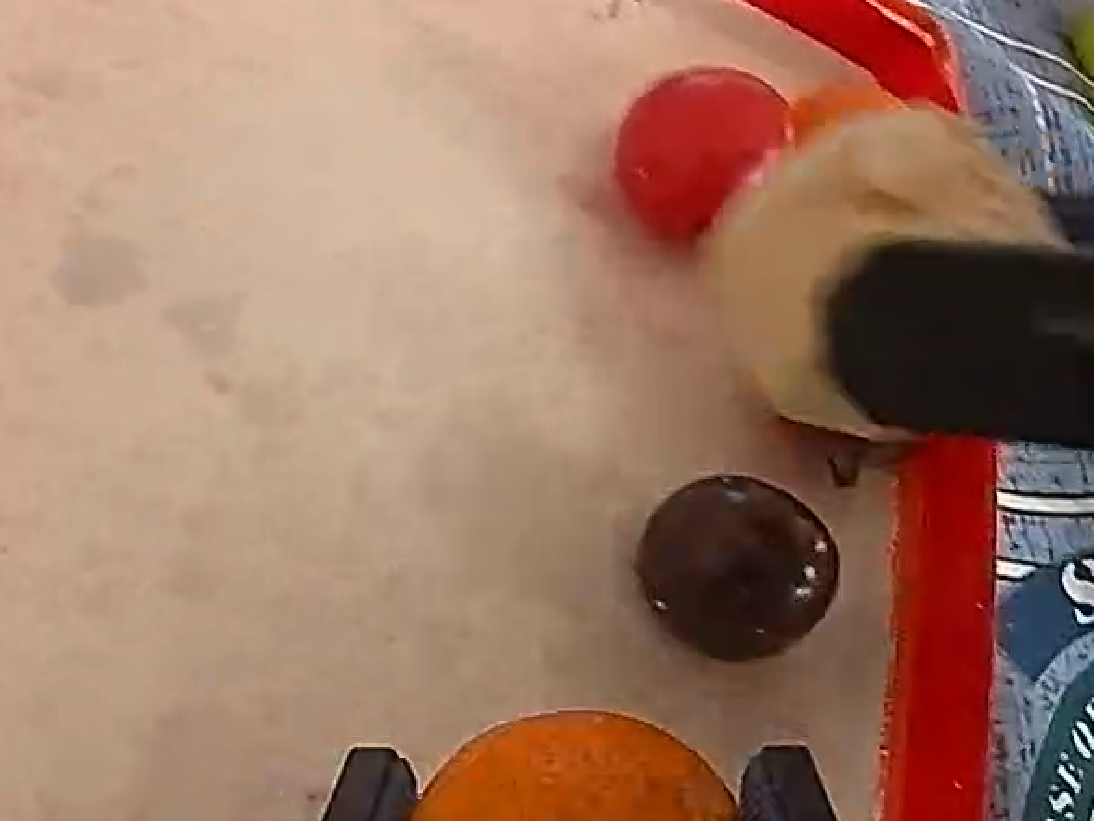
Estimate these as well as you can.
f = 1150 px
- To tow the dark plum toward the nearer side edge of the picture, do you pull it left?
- no
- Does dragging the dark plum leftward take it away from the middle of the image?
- no
